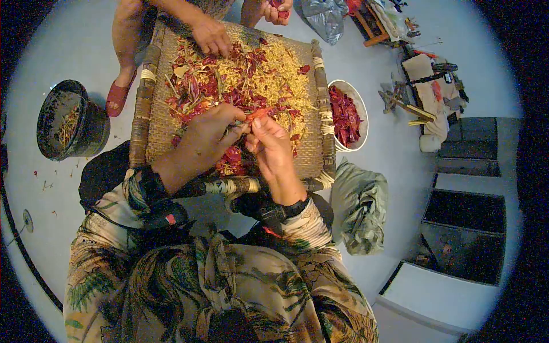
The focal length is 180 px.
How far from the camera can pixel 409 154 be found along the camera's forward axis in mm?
1705

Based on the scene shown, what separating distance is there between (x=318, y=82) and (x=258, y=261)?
568 millimetres

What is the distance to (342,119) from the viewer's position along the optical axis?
0.61 meters

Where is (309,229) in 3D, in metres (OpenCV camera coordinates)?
(0.094, 0.120, 0.334)

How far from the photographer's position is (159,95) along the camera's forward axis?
1.134 ft

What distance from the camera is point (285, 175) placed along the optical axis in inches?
12.34

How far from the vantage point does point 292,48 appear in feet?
1.81

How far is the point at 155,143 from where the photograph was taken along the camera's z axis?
1.140 feet

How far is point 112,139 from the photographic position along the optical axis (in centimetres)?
51.6

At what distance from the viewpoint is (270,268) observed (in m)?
0.23

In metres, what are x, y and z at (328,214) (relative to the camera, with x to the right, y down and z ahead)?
(0.171, 0.117, 0.425)

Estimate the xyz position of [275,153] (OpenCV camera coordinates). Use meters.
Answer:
(0.022, -0.028, 0.295)

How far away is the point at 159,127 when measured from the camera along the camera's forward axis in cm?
35.8
